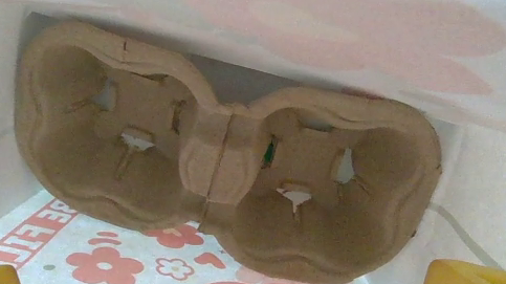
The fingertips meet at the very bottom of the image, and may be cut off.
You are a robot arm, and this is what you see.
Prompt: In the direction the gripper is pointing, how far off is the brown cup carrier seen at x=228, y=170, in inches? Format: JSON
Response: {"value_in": 4}

